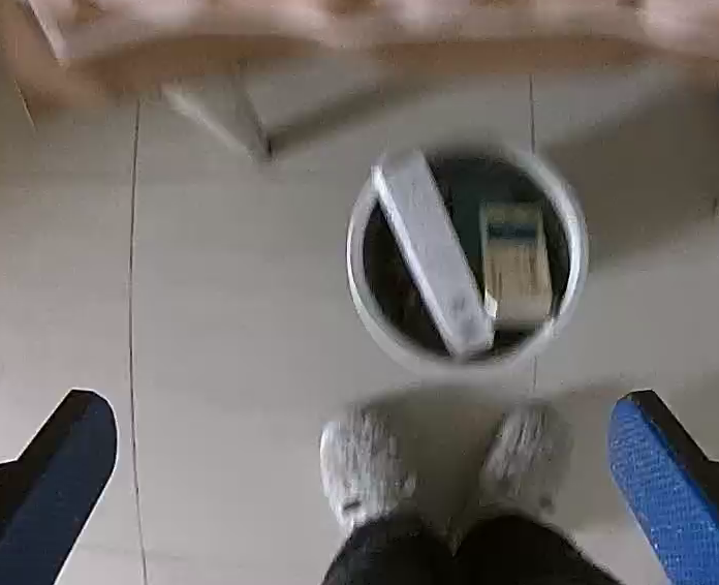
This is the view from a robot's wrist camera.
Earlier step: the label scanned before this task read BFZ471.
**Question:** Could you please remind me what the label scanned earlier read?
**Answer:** BFZ471

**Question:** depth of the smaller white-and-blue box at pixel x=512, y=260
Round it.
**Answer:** Looks like 0.62 metres.

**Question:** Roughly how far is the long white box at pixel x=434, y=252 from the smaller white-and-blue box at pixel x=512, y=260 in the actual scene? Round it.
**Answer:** It's about 0.09 metres.

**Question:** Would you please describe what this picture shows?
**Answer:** Seen from above, a round white-rimmed bin holding a long white box and a smaller pale box with a blue band stands on a tiled floor in front of a person's feet, with blue-and-black gripper fingers at both sides.

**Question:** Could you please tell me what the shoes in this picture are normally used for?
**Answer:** They are worn to protect and support the feet while walking.

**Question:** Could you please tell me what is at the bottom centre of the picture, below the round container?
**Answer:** A person's feet and dark-clothed legs

